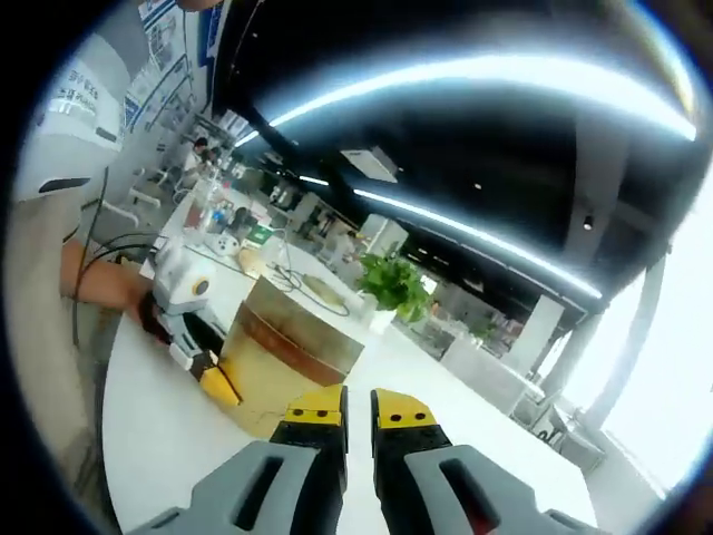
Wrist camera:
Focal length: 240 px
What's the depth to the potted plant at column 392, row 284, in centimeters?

91.3 cm.

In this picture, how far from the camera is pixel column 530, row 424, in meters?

1.631 m.

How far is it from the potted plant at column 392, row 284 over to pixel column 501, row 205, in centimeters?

305.8 cm.

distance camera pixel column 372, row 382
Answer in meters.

0.534 m.

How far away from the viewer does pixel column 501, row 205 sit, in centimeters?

304.0 cm.

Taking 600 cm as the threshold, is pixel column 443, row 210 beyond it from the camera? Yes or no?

No.

